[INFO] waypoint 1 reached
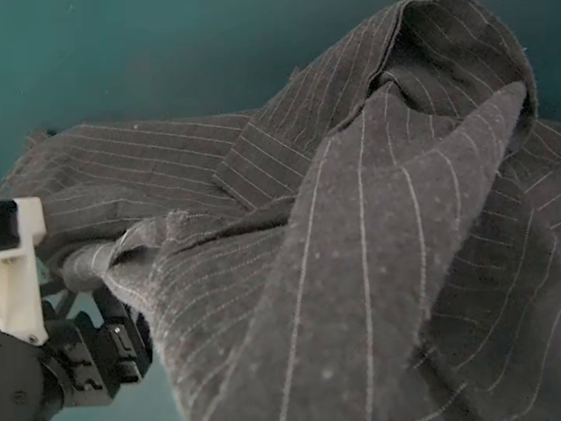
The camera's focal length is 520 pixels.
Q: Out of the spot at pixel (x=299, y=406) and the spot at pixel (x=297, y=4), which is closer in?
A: the spot at pixel (x=299, y=406)
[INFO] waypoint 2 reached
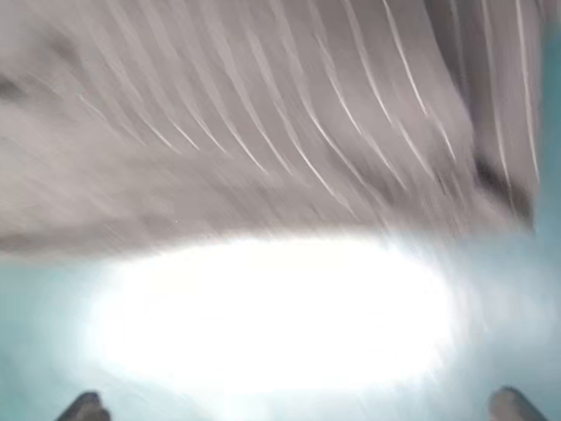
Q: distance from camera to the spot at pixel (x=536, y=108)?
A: 20.3 centimeters
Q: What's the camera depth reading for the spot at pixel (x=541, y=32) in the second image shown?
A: 19.4 centimeters
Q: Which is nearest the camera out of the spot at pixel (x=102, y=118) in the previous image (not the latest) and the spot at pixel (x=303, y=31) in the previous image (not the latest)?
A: the spot at pixel (x=303, y=31) in the previous image (not the latest)
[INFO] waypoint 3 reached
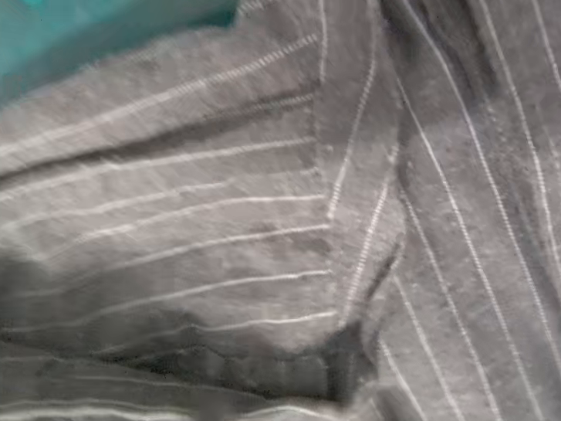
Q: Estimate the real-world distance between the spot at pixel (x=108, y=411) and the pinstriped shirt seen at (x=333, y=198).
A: 9.7 centimeters
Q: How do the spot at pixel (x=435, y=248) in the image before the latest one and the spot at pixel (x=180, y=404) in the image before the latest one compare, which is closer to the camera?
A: the spot at pixel (x=435, y=248) in the image before the latest one
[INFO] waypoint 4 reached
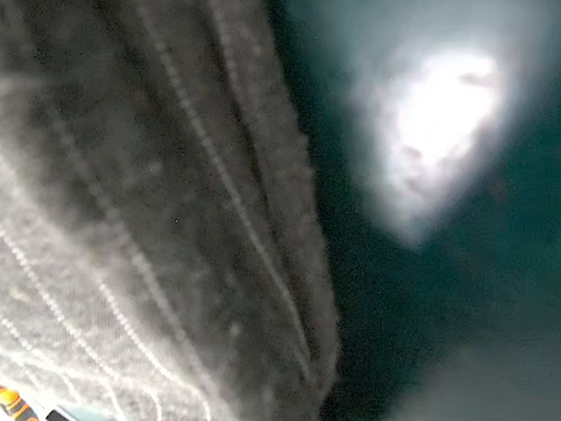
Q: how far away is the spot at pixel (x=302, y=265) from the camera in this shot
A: 7.1 centimeters
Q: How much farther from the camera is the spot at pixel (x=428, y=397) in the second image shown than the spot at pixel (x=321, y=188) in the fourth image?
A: 18.8 centimeters
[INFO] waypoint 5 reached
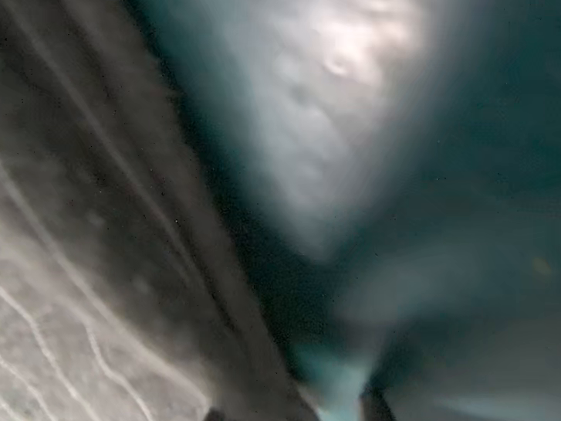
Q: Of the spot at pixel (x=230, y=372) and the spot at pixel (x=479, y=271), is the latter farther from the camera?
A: nope
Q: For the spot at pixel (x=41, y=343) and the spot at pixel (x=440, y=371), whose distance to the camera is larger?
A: the spot at pixel (x=41, y=343)
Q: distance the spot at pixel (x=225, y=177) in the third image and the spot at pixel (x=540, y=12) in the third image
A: 8.9 centimeters
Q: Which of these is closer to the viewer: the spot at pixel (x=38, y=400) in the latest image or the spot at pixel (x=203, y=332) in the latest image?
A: the spot at pixel (x=203, y=332) in the latest image
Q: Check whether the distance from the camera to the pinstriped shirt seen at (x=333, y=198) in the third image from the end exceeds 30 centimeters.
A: nope
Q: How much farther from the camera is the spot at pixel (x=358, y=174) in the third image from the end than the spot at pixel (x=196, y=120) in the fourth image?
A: 7.6 centimeters
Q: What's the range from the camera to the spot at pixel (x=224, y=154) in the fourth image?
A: 6.2 centimeters
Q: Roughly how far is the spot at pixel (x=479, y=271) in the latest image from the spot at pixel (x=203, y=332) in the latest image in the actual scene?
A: 4.2 centimeters
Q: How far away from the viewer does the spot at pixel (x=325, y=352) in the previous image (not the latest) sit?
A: 8.0 centimeters
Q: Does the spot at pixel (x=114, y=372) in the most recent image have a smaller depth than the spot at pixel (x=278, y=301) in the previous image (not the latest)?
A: nope
